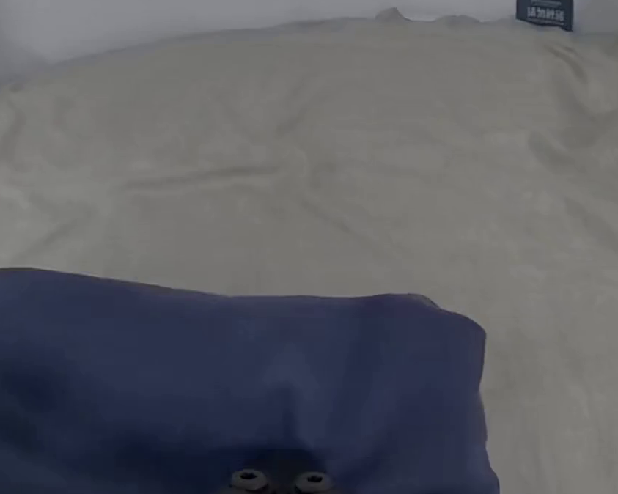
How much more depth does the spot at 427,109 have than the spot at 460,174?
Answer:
Around 9.4 centimeters
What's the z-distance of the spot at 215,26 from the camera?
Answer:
Around 104.8 centimeters
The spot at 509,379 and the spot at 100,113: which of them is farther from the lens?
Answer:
The spot at 100,113
